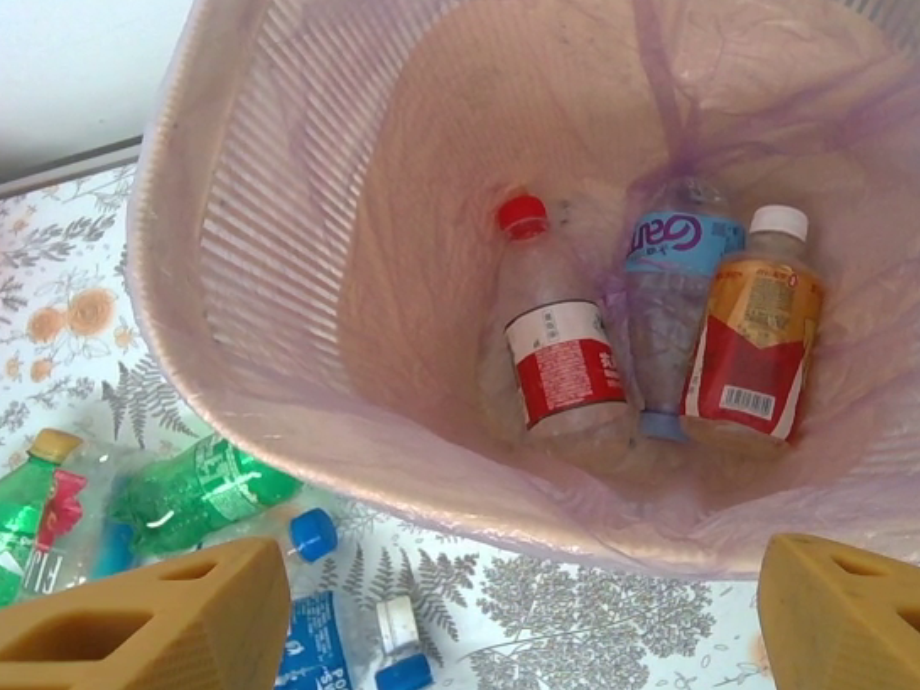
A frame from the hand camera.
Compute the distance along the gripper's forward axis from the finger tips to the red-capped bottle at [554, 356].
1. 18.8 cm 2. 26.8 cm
2
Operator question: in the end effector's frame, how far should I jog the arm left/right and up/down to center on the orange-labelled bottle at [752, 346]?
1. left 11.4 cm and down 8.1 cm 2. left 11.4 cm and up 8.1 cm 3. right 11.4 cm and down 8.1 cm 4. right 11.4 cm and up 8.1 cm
3
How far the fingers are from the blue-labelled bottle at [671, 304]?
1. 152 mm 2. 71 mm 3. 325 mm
3
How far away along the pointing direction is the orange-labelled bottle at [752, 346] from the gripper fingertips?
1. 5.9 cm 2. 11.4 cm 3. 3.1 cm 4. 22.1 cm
4
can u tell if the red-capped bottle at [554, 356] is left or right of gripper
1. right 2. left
1
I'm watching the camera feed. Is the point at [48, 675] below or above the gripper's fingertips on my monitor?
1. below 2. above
1
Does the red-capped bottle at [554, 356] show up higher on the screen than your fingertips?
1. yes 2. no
1
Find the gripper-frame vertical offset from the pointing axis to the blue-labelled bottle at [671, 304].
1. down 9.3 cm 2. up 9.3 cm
1
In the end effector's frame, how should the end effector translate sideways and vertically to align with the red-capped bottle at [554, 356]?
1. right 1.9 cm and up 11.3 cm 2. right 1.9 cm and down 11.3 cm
2
